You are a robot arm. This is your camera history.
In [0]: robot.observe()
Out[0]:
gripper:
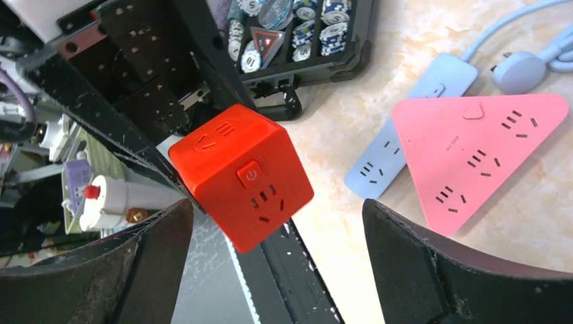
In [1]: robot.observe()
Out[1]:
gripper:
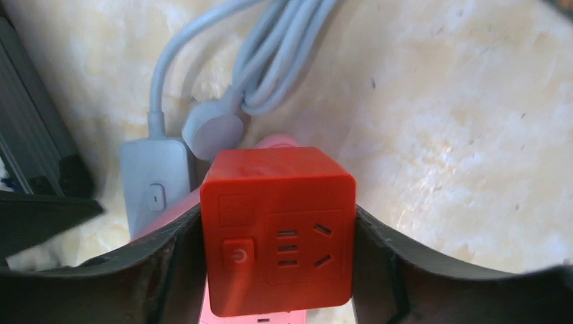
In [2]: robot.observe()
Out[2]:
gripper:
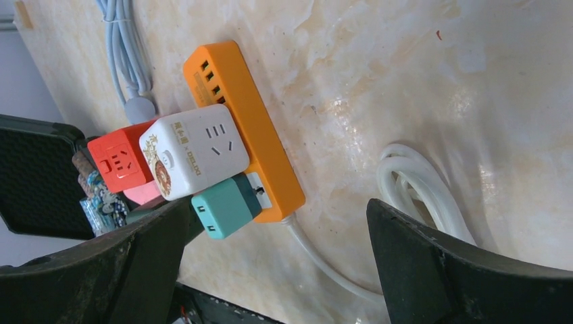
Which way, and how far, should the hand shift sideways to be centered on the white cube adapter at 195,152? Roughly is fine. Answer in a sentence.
Compared with the fingertips, the white cube adapter at 195,152 sits off to the side by 59 millimetres left.
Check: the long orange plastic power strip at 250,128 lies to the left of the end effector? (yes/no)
Yes.
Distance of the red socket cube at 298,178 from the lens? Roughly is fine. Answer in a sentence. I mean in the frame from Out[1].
Measured from the camera, the red socket cube at 298,178 is 103 millimetres away.
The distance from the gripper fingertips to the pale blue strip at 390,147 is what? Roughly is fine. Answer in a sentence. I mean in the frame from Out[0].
The pale blue strip at 390,147 lies roughly 207 millimetres from the fingertips.
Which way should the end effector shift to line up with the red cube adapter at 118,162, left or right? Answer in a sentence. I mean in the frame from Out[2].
The lateral correction needed for the red cube adapter at 118,162 is to the left.
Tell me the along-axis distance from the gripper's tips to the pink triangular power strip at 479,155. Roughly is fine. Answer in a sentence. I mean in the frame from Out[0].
Looking down the gripper's axis, the fingertips are behind the pink triangular power strip at 479,155 by 90 millimetres.
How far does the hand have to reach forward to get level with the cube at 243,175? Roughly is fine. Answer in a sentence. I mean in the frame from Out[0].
Looking down the gripper's axis, the fingertips are behind the cube at 243,175 by 11 millimetres.
